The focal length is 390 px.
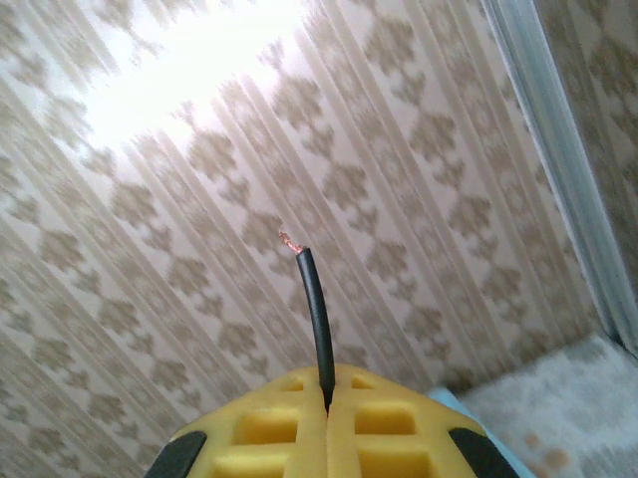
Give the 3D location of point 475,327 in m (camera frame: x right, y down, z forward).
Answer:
(0.258, 0.149, 0.653)

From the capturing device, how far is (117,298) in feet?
2.029

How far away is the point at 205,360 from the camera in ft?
2.173

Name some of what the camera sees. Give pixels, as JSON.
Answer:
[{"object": "black cable", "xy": [317, 309]}]

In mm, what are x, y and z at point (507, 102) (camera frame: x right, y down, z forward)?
(256, -188, 532)

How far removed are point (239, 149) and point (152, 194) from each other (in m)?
0.146

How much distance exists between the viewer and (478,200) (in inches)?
22.80

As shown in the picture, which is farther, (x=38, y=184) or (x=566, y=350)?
(x=566, y=350)

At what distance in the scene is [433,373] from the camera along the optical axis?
682mm

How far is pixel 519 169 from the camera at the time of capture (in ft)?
1.852

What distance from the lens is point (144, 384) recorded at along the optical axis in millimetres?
675

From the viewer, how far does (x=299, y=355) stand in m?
0.663

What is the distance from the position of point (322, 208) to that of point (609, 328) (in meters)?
0.524

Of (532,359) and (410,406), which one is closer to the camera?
(410,406)

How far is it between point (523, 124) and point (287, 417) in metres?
0.586

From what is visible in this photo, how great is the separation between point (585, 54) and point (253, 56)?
389mm

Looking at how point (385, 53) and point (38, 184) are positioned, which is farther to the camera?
point (38, 184)

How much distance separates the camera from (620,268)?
57.9 cm
